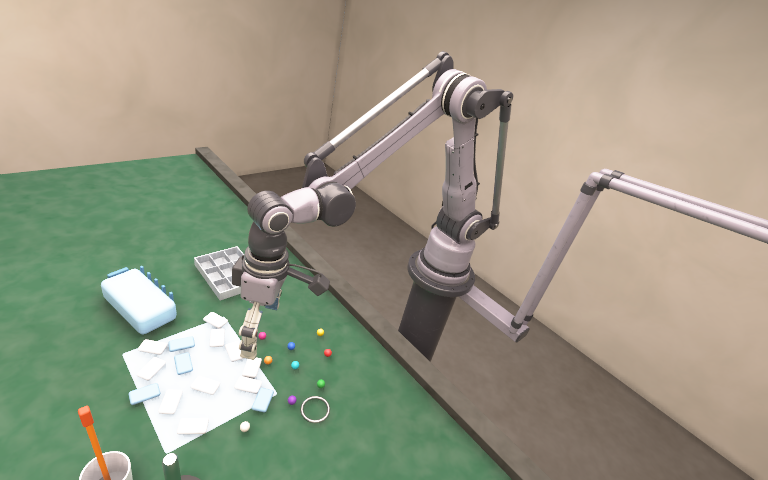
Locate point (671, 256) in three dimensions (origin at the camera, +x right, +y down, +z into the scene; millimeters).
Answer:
(1253, 72, 1772)

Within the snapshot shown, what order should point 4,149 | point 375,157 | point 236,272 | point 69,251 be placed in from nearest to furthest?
point 236,272, point 375,157, point 69,251, point 4,149

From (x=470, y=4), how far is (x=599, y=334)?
1864 millimetres

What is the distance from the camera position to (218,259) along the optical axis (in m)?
1.132

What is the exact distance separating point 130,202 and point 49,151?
140.5 cm

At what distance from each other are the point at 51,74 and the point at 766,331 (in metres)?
3.398

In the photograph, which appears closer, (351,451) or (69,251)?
(351,451)

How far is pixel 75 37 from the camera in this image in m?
2.010

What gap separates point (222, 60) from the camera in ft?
8.274

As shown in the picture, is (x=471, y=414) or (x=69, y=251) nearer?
(x=471, y=414)

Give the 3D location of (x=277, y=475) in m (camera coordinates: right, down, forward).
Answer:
(-0.185, 0.409, 0.706)

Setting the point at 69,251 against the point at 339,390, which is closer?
the point at 339,390

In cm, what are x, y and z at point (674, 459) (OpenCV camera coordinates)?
(125.2, 94.6, 175.2)

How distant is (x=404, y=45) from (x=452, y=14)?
39.5 cm

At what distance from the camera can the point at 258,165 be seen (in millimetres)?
3097

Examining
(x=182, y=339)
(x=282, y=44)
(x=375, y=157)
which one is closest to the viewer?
(x=375, y=157)

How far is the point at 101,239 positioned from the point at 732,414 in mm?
2474

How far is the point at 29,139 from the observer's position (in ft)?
6.901

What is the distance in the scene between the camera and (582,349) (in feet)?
7.168

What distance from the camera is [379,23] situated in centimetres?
267.7

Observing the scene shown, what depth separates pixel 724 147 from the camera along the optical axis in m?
1.553

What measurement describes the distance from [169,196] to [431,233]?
3.017 feet

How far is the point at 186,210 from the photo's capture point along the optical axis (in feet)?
4.259
